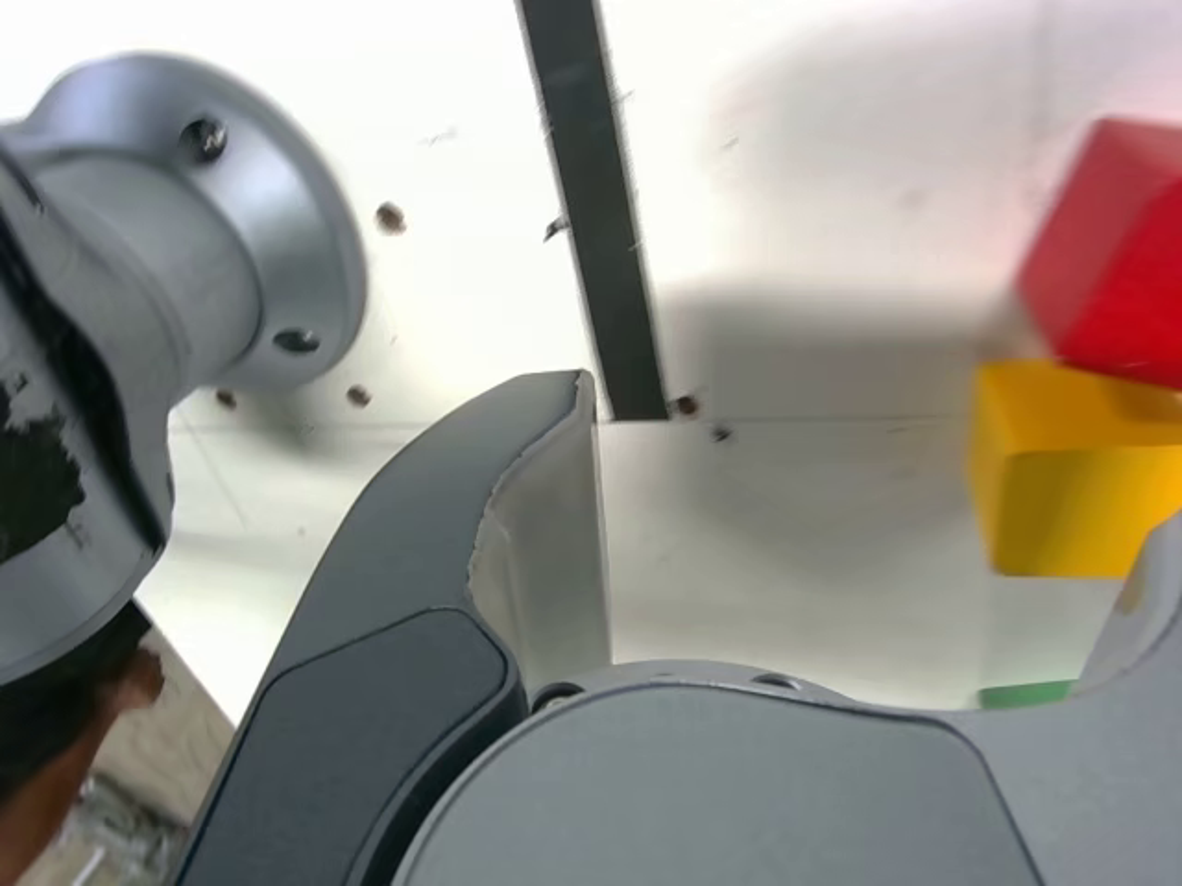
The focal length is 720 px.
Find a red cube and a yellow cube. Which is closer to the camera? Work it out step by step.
Red cube: pixel (1112, 255), depth: about 13.5 cm
Yellow cube: pixel (1077, 464), depth: about 15.8 cm
Depths: 13.5 < 15.8
Closer to the camera: red cube
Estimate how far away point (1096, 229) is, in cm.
14.2
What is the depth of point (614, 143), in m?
0.180
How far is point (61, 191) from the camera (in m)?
0.171
